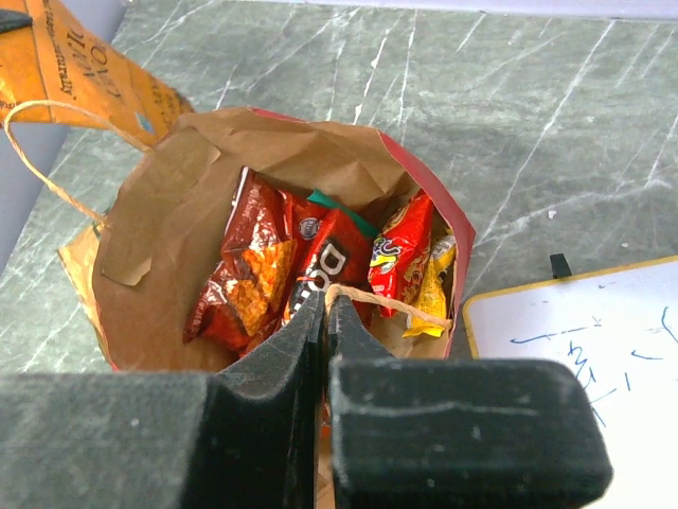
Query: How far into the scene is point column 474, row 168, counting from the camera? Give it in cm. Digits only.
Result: 49.1
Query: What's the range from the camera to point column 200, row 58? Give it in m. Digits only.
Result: 0.660
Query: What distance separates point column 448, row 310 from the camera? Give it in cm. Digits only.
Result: 41.0
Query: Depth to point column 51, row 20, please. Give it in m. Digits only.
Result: 0.350
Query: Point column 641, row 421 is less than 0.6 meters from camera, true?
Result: yes
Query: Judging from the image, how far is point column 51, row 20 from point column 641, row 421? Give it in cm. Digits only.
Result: 56.7
